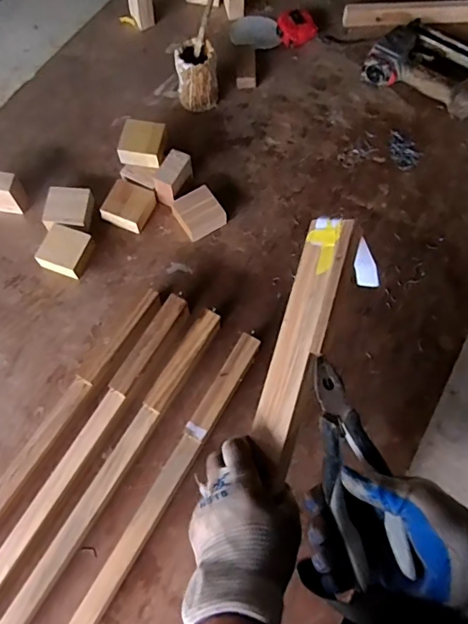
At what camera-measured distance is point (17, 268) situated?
708 millimetres

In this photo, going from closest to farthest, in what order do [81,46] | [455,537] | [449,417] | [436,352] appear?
1. [455,537]
2. [436,352]
3. [81,46]
4. [449,417]

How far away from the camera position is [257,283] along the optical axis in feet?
2.325

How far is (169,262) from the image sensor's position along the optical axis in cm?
71.1

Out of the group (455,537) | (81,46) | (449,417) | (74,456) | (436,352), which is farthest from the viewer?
(449,417)

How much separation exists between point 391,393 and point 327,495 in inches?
9.93

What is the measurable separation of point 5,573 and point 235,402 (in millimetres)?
320

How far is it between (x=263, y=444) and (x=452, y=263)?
16.88 inches

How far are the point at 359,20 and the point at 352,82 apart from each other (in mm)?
131

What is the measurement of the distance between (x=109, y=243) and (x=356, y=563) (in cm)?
52.9

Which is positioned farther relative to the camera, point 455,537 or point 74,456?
point 74,456

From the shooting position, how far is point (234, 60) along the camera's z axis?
818mm

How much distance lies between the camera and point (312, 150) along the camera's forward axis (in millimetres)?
785

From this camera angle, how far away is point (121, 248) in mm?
719

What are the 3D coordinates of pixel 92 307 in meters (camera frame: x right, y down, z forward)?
(-0.203, -0.007, 0.691)

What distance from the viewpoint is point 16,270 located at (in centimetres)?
70.7

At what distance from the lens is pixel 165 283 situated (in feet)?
2.282

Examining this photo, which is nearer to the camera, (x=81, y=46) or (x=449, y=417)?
(x=81, y=46)

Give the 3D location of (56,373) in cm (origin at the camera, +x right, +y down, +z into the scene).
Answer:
(-24.0, 8.3, 65.2)

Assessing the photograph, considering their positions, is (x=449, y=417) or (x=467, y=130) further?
(x=449, y=417)

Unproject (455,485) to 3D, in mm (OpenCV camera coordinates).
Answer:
(600, 468, 1301)

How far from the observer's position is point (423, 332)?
0.679 metres

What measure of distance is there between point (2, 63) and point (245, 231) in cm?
158.5
